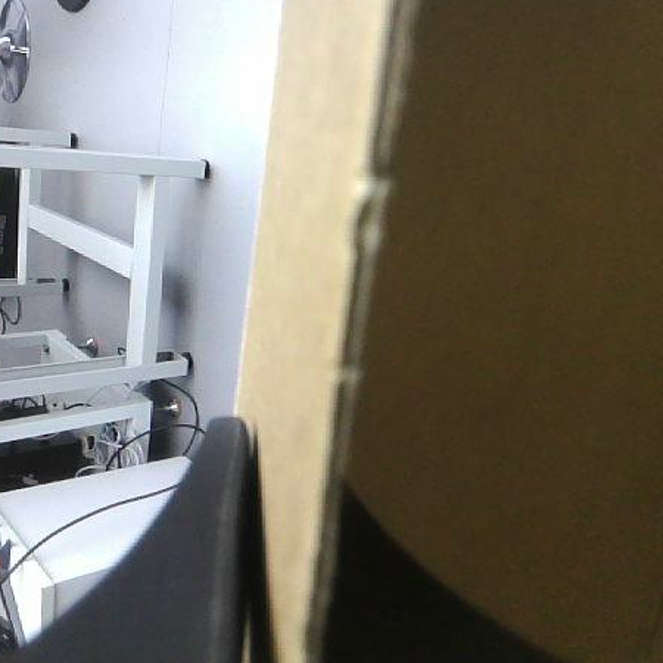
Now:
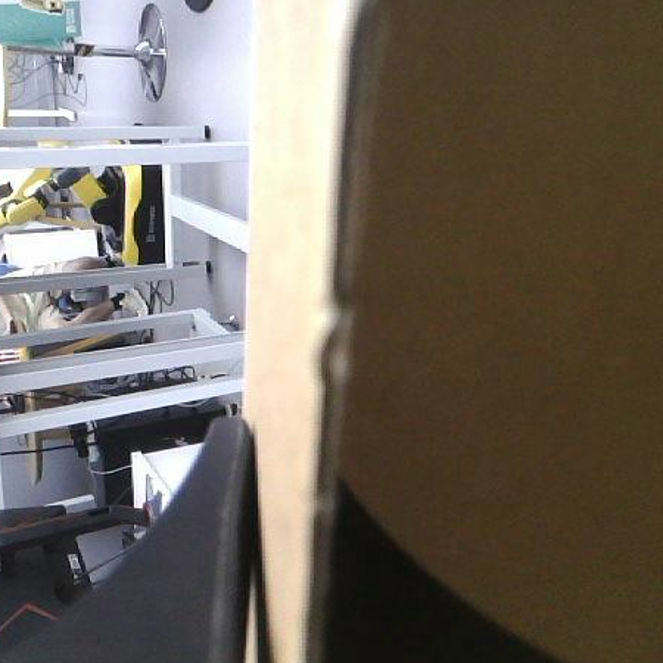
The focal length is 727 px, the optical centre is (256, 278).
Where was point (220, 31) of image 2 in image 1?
[95, 35]
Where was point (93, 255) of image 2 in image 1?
out of view
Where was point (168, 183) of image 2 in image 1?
[26, 190]
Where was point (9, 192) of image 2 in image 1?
out of view
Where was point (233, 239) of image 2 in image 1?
[101, 256]
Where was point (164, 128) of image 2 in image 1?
[22, 131]
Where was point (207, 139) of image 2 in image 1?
[72, 146]
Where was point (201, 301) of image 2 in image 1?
[54, 321]
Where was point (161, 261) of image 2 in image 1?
[10, 276]
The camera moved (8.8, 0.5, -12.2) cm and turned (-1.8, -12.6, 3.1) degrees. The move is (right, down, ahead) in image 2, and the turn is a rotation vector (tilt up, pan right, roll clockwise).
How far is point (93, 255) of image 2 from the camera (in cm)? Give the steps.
Match in image 1: out of view, so can't triangulate
Estimated depth ≈ 391.4 cm
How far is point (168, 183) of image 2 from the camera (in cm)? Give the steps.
Match in image 1: (26, 190)
Lens distortion: small
Without the rotation = (26, 190) rotated by (1.8, 12.6, -3.1) degrees = (188, 179)
Disparity in x = 188 − 168 = 20 px
Pixels from centre = 188 − 256 = -68 px
Depth = (focal length × move right − pixels from centre × move ahead) / disparity = (727 × 8.8 − (-68) × (-12.2)) / 20 = (6397.6 − 829.6) / 20 = 5568 / 20 = 278.4 cm
